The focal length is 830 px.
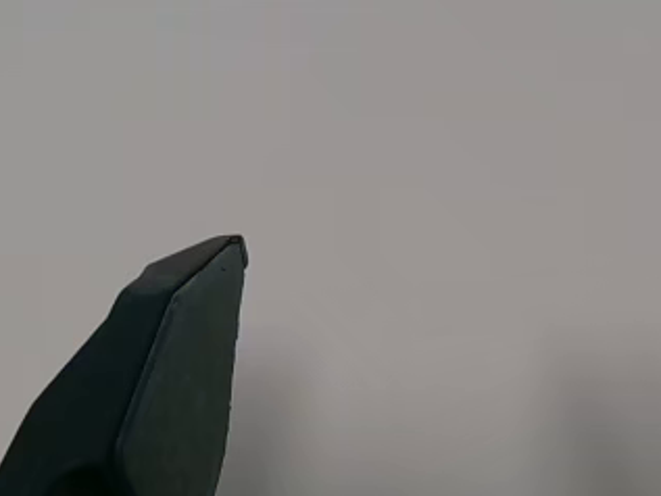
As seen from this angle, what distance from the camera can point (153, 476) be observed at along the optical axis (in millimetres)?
88

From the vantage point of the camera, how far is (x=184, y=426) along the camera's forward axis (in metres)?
0.099

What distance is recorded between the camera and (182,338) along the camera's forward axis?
10.0cm

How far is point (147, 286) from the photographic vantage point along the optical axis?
0.335ft

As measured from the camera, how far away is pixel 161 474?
90 millimetres

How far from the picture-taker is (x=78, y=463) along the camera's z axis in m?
0.080

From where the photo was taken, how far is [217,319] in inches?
4.46

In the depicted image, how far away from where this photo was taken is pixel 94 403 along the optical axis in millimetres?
87

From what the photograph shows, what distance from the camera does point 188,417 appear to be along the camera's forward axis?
0.331ft
